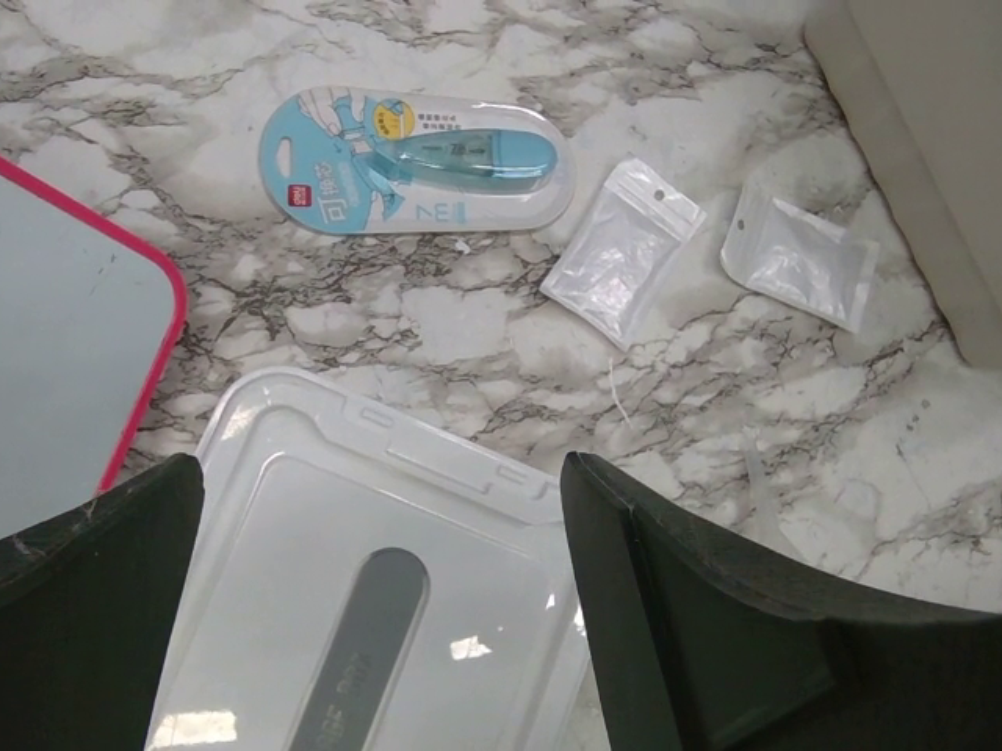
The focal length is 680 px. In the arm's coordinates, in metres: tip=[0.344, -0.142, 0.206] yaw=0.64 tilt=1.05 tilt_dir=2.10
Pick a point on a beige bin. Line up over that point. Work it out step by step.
Beige bin: at (949, 71)
Spot straight below the gripper: (333, 484)
Error right in the image ≈ 0.302 m
Error up in the image ≈ 0.204 m
Image right, in the arm's axes = (cos(yaw), sin(yaw)) = (cos(0.64), sin(0.64)) = (0.802, 0.597)
Image up, in the arm's axes = (-sin(yaw), cos(yaw)) = (-0.597, 0.802)
Move = error right × image right + error up × image up = 0.302 × (0.802, 0.597) + 0.204 × (-0.597, 0.802) = (0.120, 0.344) m
New position = tip + move = (0.344, -0.142) + (0.120, 0.344) = (0.464, 0.202) m
Distance to move = √(0.120² + 0.344²) = 0.364 m
Lined up to begin with (within 0.02 m)? 0.364 ≥ 0.02, so no
